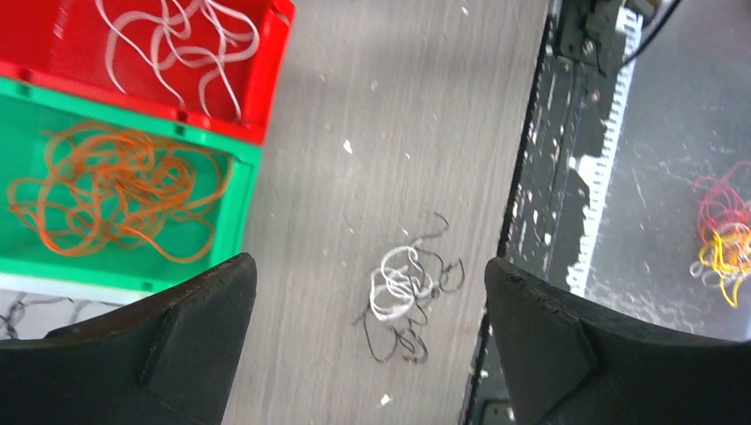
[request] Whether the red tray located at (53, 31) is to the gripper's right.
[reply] Nope.
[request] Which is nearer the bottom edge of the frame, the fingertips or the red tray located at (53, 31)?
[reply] The fingertips.
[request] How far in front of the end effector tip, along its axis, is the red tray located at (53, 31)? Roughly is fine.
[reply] 21 cm forward.
